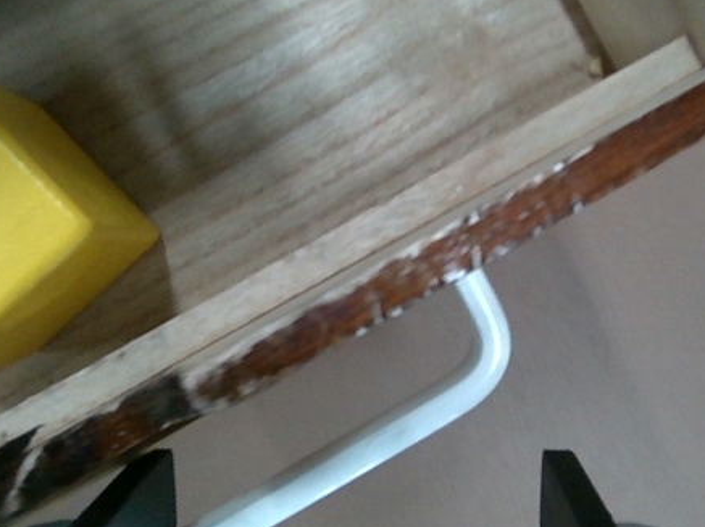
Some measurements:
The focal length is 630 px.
Estimate the distance from the camera to the surface at [58, 157]. Report lengths in cm. Tell me briefly.
About 18.3 centimeters from the camera.

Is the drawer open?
Yes, it's open enough to see the inside.

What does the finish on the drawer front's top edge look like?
It's a worn reddish-brown with chipped, whitish patches and some darker areas.

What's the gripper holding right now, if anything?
Nothing, there's nothing between the two black fingertips.

